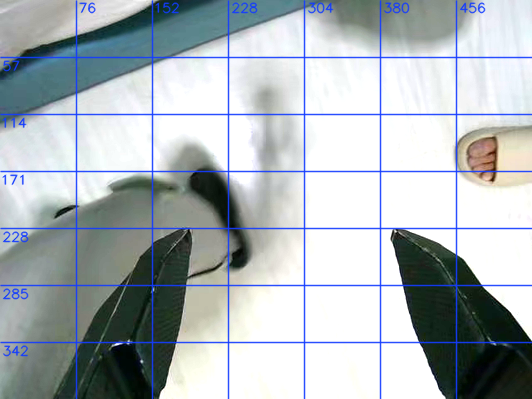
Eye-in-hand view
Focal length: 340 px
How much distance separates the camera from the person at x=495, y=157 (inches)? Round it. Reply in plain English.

The person at x=495, y=157 appears at a camera distance of 23 inches.

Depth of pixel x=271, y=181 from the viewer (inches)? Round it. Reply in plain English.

From where the picture was taken, pixel x=271, y=181 is about 24 inches away.

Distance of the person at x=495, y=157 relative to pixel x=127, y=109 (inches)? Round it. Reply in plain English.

distance from pixel x=127, y=109 to the person at x=495, y=157 is roughly 25 inches

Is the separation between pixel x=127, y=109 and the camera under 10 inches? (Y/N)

N

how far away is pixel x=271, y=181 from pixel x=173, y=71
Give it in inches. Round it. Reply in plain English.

Taking depth into account, pixel x=173, y=71 and pixel x=271, y=181 are 10 inches apart.

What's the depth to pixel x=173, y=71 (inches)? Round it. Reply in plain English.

From where the picture was taken, pixel x=173, y=71 is about 22 inches away.

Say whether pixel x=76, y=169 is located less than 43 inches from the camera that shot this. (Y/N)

Y

